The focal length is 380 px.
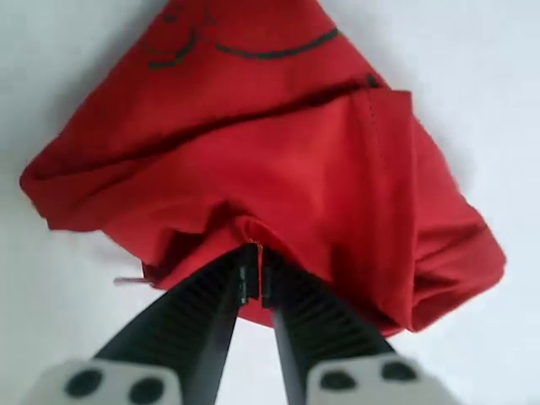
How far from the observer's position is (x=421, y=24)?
0.521 ft

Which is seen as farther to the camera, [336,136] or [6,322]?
[6,322]

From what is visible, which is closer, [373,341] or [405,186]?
[373,341]

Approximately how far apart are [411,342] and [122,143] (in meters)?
0.178

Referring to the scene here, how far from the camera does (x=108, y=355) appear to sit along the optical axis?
80 mm

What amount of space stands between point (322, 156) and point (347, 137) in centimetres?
1.2

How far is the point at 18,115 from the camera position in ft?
0.537

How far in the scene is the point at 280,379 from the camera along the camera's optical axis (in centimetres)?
21.4

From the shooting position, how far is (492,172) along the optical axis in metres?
0.181

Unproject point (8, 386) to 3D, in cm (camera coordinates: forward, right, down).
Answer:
(20.7, -14.8, 10.1)

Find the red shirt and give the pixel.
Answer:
(278, 160)

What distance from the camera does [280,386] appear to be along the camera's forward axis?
0.215m

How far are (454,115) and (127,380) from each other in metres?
0.163

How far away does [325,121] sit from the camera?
140 mm

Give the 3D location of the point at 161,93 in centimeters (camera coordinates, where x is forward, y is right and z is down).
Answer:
(13.7, -4.2, -3.9)

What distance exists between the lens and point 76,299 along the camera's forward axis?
193 millimetres

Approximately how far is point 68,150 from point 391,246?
0.125 m

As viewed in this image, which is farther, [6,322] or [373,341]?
[6,322]
